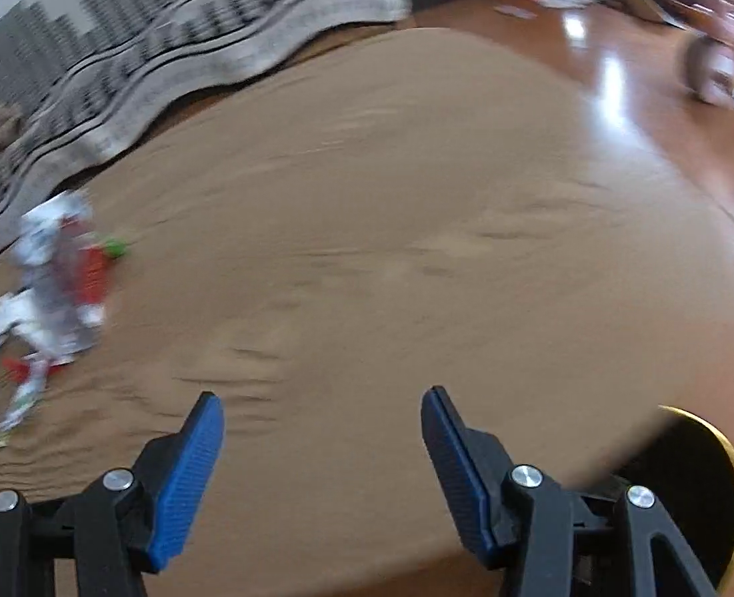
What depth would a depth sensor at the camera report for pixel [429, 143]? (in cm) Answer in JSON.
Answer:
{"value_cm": 30.5}
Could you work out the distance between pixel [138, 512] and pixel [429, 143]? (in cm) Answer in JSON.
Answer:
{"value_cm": 30.9}
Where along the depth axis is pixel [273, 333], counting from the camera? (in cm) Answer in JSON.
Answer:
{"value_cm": 24.3}
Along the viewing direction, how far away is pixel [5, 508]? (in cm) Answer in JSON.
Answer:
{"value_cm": 4.9}
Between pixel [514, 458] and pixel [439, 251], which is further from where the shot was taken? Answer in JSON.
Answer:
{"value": "pixel [439, 251]"}
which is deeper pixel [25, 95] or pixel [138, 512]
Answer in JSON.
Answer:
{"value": "pixel [25, 95]"}
